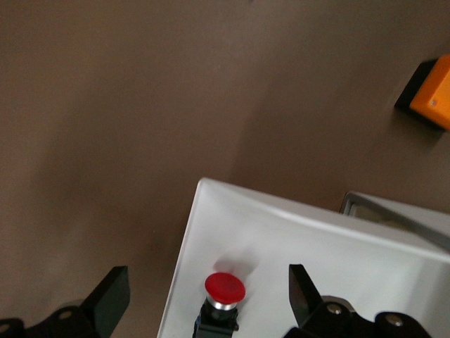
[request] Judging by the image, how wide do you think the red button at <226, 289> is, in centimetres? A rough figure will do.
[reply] roughly 4 cm
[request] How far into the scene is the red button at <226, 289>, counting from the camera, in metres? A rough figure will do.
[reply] roughly 0.27 m
